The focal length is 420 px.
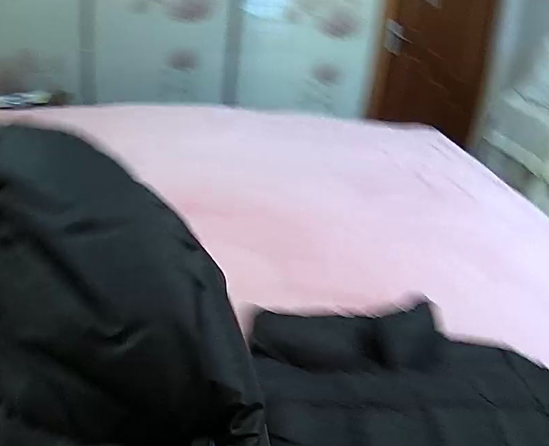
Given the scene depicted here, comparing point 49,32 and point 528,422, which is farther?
point 49,32

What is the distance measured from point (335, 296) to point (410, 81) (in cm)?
261.6

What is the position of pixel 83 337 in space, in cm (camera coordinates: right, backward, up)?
(-4.0, -8.0, -2.3)

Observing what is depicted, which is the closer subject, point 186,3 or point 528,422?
point 528,422

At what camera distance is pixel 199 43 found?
1921mm

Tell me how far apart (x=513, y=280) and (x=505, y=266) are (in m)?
0.04

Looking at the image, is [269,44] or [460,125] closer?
[269,44]

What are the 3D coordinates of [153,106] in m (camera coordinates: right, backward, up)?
(-0.399, -1.390, 0.417)

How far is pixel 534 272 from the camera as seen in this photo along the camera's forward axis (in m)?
0.68

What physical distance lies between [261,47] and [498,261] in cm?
164.0

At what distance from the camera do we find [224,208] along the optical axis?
2.321ft

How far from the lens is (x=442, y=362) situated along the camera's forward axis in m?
0.40

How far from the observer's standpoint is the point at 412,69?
8.800 feet

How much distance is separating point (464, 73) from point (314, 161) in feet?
7.73

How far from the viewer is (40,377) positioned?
0.08m

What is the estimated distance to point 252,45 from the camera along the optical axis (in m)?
1.96

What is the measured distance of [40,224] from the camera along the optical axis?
0.09 meters

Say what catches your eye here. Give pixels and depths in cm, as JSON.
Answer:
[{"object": "brown door", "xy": [436, 16], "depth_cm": 251.4}]
